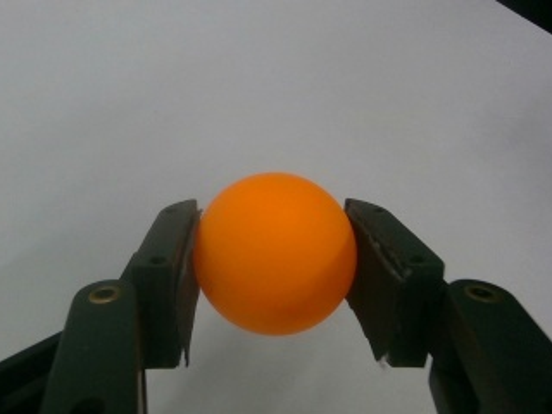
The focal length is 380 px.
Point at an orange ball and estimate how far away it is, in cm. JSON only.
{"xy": [276, 244], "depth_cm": 6.9}
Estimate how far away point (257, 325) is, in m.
0.077
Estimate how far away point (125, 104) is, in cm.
20.6
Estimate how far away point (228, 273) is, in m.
0.074
